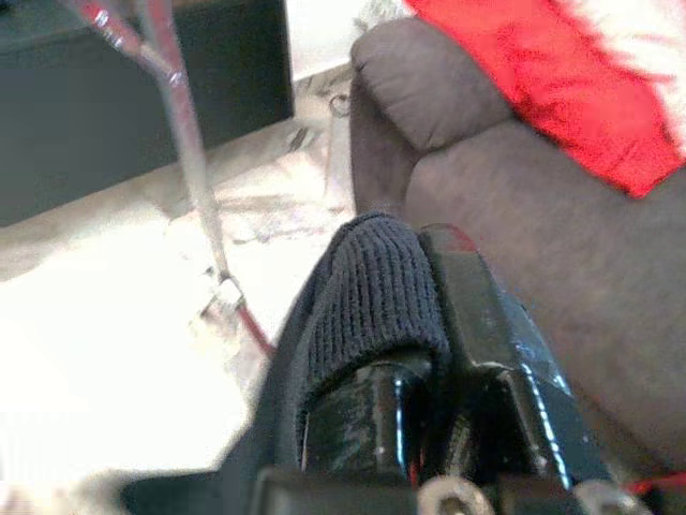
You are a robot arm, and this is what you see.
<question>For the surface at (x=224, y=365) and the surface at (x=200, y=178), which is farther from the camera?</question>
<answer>the surface at (x=224, y=365)</answer>
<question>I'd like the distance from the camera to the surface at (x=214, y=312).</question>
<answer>around 106.8 cm</answer>
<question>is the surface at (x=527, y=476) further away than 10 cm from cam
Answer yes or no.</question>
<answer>no</answer>
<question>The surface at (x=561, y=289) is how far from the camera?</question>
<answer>around 58.3 cm</answer>
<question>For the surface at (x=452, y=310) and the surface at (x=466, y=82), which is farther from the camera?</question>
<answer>the surface at (x=466, y=82)</answer>
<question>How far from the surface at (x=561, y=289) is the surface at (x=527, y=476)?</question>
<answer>around 58.2 cm</answer>
